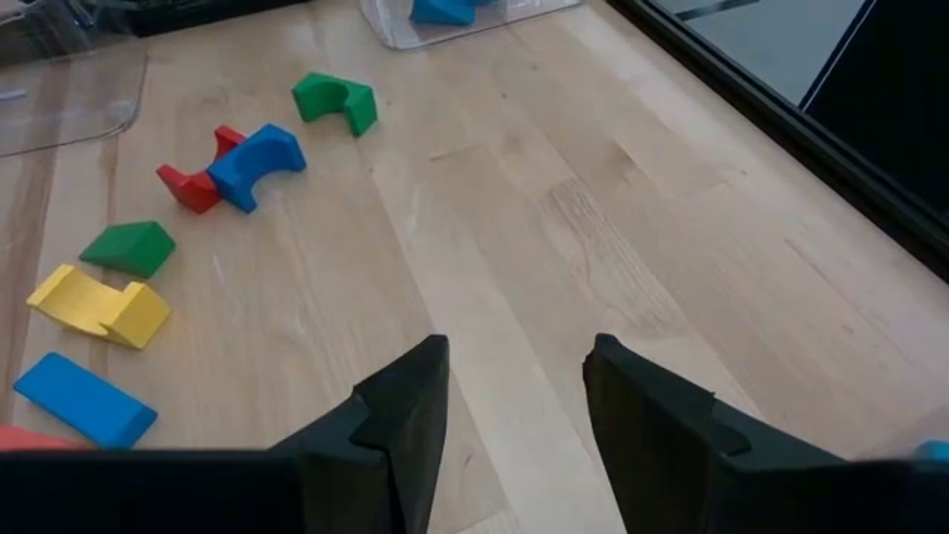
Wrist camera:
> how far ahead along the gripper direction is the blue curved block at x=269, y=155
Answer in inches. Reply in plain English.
Along the gripper's pointing direction, the blue curved block at x=269, y=155 lies ahead of the fingertips by 10.6 inches.
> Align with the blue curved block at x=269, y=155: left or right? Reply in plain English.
To grasp the blue curved block at x=269, y=155, the jaws have to slide left.
